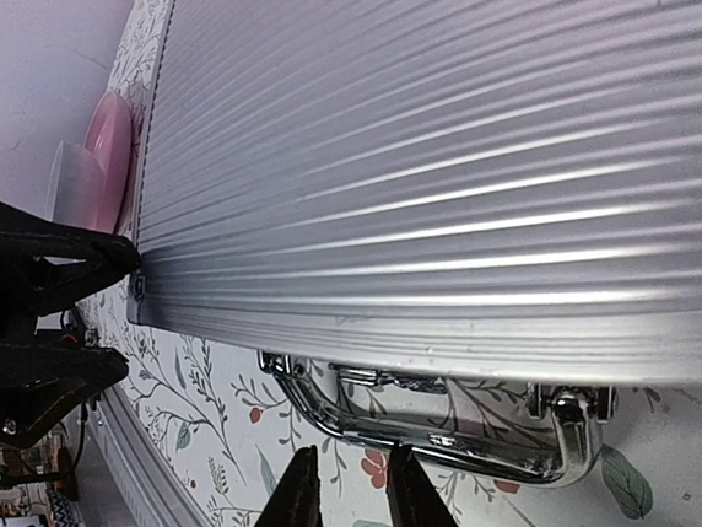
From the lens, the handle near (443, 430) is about 4.7 inches away.
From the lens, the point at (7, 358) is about 3.7 inches away.
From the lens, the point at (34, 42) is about 18.7 inches away.
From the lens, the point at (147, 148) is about 5.8 inches away.
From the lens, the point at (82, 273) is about 5.6 inches away.
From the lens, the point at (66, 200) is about 13.3 inches away.
